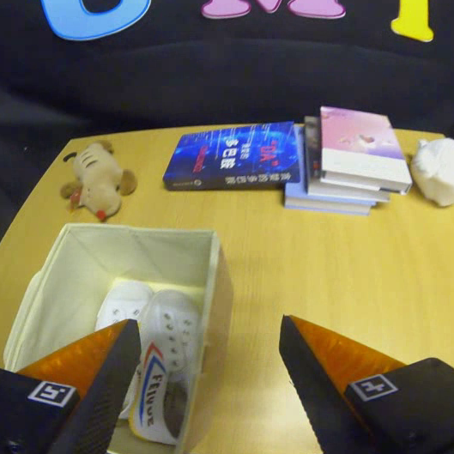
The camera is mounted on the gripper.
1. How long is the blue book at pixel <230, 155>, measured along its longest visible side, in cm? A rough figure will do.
Approximately 26 centimeters.
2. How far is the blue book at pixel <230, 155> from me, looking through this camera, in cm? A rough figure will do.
The depth is 54 centimeters.
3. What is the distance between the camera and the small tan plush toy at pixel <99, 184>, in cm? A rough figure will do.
Roughly 55 centimeters.
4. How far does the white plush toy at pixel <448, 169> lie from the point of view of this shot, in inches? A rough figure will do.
15 inches, roughly.
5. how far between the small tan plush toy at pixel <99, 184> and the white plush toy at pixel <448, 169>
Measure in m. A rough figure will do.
About 0.69 meters, straight-line.
